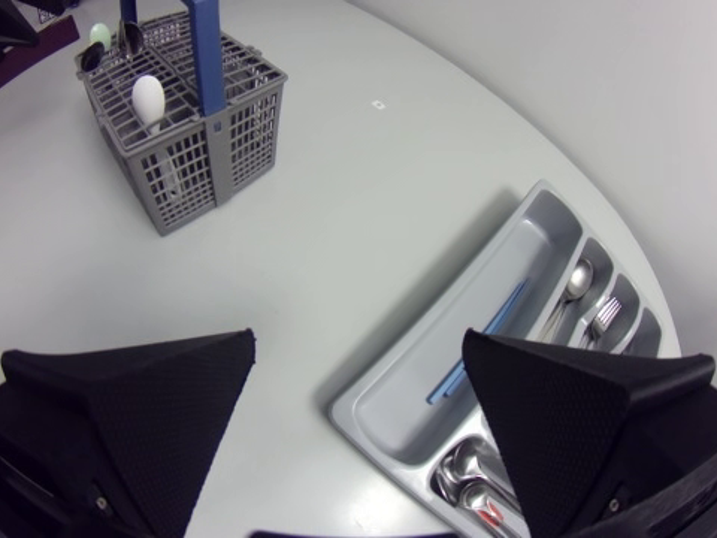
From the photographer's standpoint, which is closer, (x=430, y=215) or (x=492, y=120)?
(x=430, y=215)

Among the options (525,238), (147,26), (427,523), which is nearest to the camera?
(427,523)

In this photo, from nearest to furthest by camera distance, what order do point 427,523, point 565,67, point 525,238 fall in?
point 427,523 < point 525,238 < point 565,67

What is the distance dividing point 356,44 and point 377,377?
21.78 inches

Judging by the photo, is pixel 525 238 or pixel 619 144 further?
pixel 619 144

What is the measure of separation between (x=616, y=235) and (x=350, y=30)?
0.618m

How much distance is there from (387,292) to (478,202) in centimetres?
18.0

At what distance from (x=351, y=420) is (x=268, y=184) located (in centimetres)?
24.2

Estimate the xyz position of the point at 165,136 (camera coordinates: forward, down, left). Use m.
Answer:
(0.194, -0.089, 0.134)

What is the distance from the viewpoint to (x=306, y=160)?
364 millimetres

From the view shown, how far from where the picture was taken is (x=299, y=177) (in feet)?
1.153

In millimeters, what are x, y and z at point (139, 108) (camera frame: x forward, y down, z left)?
(183, -110, 155)

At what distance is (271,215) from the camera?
0.322 m

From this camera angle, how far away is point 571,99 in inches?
18.04

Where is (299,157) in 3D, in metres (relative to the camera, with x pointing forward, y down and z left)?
(0.363, -0.124, 0.066)

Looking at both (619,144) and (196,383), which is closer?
(196,383)

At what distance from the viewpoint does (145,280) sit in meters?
0.264

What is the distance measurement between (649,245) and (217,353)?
739mm

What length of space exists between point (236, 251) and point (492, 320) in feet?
0.849

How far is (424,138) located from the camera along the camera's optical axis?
0.428 meters

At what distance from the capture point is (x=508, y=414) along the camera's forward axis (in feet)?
0.248

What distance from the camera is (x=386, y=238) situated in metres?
0.342

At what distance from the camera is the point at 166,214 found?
26.3cm
